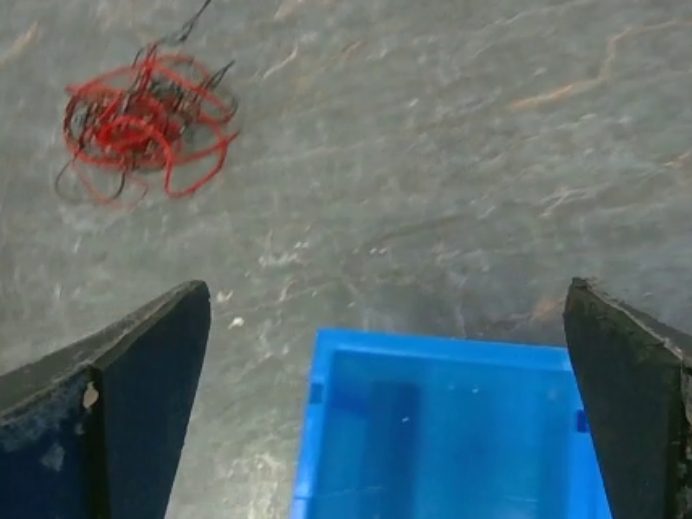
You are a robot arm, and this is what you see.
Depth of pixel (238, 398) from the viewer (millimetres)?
I'd say 478mm.
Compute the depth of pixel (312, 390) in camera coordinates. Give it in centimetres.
It's roughly 35.4cm from the lens.
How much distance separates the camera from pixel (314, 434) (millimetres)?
About 346mm.
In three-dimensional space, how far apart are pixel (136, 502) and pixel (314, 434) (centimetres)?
About 23.9cm apart.
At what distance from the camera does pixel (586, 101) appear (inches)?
Somewhere near 19.2in.
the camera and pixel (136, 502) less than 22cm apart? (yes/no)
yes
